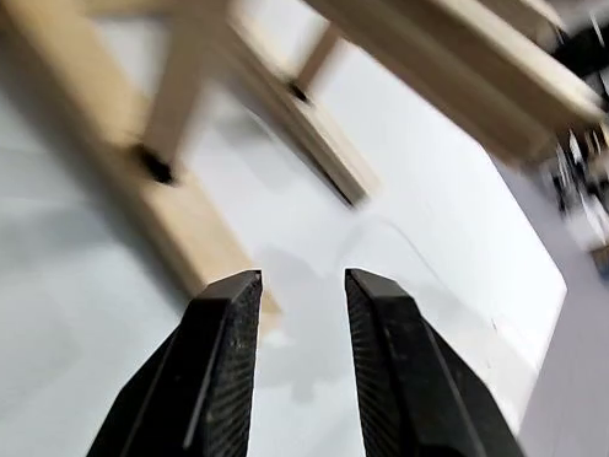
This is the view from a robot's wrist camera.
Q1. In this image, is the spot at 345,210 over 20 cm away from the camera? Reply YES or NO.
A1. YES.

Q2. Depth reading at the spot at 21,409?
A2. 14.1 cm.

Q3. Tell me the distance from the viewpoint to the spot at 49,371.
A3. 15.3 cm.

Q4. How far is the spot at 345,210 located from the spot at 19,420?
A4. 27.9 cm.

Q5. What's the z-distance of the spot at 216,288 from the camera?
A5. 8.0 cm.

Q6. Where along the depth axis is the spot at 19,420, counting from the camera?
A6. 13.9 cm.

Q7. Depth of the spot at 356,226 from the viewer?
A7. 35.2 cm.

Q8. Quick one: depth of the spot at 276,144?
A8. 33.3 cm.

